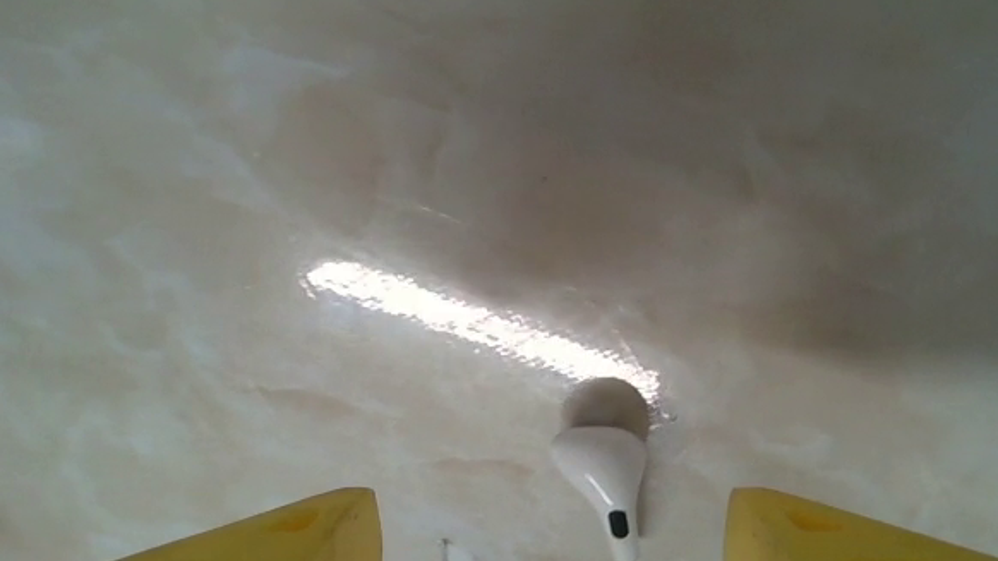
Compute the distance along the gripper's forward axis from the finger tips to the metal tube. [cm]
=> No metal tube in view.
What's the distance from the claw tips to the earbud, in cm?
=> About 2.3 cm.
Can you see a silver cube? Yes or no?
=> No.
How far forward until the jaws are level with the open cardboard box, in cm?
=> Can't see any open cardboard box.
